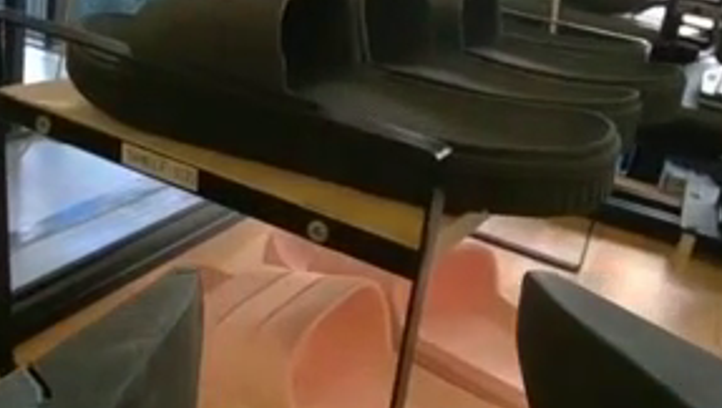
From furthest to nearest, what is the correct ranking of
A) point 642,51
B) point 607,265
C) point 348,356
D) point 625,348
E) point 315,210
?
point 607,265 → point 642,51 → point 348,356 → point 315,210 → point 625,348

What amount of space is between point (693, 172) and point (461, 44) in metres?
0.513

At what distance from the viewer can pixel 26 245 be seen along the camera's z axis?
0.505 m

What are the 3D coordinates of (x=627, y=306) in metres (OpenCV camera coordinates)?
(0.192, 0.073, 0.617)

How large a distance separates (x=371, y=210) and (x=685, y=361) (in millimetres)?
191

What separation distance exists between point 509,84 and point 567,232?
0.364 metres

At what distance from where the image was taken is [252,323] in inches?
15.17

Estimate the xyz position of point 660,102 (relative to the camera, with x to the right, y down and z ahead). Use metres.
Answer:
(0.196, -0.068, 0.554)

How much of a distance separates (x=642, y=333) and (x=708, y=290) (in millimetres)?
638

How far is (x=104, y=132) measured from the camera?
0.311 m

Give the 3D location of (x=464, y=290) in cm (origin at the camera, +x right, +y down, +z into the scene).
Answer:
(6.1, 5.2, 50.9)

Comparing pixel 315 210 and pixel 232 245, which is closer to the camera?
pixel 315 210

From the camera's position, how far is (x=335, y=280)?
421 millimetres

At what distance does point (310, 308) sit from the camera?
0.397 m

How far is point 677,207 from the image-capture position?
793 millimetres

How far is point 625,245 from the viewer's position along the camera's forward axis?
2.416 ft

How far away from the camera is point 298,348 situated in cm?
37.7

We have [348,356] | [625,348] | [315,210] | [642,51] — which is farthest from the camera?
[642,51]

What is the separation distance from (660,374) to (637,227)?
72.5 cm

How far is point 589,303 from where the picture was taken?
3.66 inches

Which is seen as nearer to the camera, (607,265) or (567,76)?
(567,76)

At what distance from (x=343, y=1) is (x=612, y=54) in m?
0.253

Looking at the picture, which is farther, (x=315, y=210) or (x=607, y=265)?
(x=607, y=265)
